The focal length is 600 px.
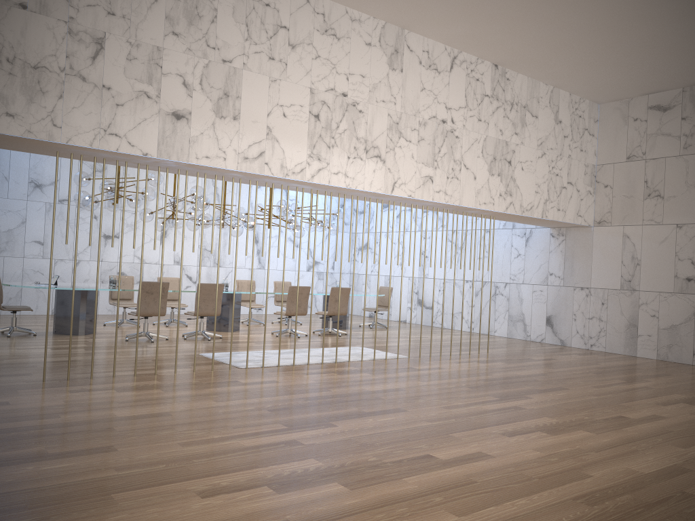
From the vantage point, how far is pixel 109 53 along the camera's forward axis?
6.45 m

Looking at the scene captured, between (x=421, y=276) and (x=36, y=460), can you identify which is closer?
(x=36, y=460)

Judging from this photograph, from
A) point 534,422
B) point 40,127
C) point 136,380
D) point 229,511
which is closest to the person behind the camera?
point 229,511

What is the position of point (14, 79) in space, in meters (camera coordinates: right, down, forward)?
(-3.27, -1.78, 5.91)

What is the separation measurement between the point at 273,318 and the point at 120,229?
4339mm

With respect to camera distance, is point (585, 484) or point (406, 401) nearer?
point (585, 484)

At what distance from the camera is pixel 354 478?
3.91 metres

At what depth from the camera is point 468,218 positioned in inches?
586

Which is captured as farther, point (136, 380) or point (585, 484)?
point (136, 380)

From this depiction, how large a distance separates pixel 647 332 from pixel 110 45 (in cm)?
1013

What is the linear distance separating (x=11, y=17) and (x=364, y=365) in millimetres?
5913

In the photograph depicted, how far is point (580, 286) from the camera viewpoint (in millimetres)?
12389

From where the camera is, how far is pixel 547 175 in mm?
11243

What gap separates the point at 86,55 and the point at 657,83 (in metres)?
9.50

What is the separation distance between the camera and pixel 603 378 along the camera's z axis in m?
8.60

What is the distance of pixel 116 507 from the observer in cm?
326

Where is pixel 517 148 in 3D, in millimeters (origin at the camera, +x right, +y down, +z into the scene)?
(3020, -1996, 10693)

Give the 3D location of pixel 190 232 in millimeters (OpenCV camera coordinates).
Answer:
(-4023, -721, 15412)

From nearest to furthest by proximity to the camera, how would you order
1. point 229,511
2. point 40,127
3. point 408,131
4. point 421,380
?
1. point 229,511
2. point 40,127
3. point 421,380
4. point 408,131

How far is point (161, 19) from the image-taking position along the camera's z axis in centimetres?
678

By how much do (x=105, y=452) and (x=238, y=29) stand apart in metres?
5.25

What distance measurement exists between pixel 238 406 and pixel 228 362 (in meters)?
2.51

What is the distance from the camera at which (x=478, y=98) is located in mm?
10040
